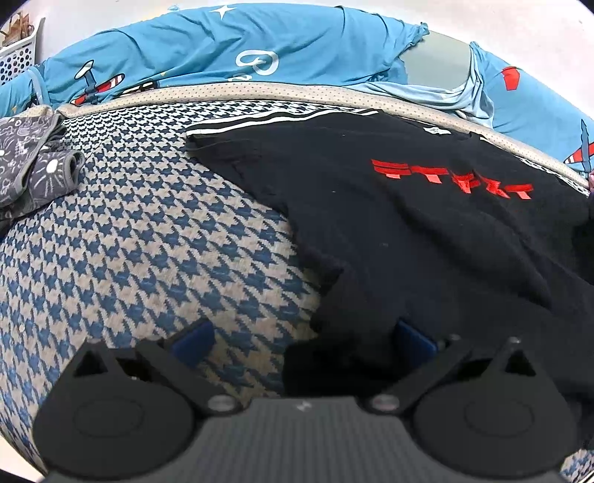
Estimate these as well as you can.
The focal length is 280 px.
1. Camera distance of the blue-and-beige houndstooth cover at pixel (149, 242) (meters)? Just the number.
0.191
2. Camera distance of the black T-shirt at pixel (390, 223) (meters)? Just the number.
0.204
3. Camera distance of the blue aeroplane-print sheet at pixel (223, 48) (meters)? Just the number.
0.353
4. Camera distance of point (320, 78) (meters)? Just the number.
0.379
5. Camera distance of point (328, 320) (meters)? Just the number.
0.150
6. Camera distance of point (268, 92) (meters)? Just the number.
0.375
